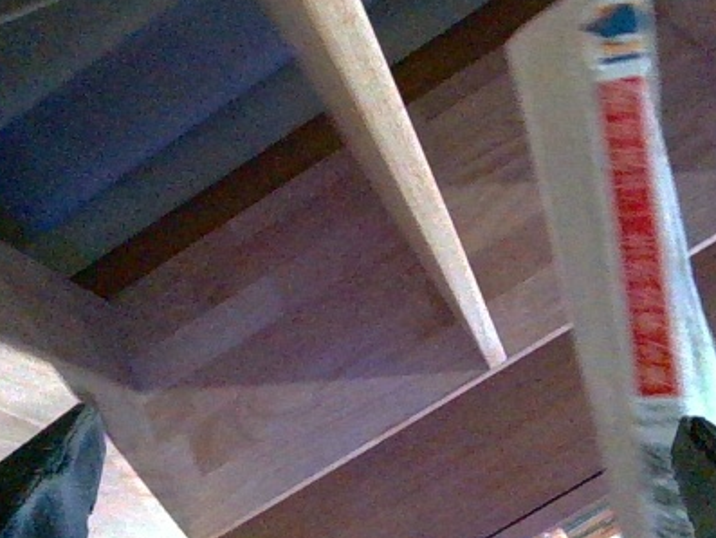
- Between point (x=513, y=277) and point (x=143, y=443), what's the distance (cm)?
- 39.2 centimetres.
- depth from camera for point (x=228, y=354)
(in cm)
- 74.2 centimetres.
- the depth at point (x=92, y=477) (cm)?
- 9.7 centimetres.
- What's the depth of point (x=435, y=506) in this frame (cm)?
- 75.5 centimetres.
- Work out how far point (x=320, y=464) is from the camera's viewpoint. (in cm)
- 68.1 centimetres.
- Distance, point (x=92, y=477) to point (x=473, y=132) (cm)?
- 67.8 centimetres.
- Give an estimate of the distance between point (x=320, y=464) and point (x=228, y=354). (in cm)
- 15.2 centimetres.
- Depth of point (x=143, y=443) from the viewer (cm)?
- 69.7 centimetres.
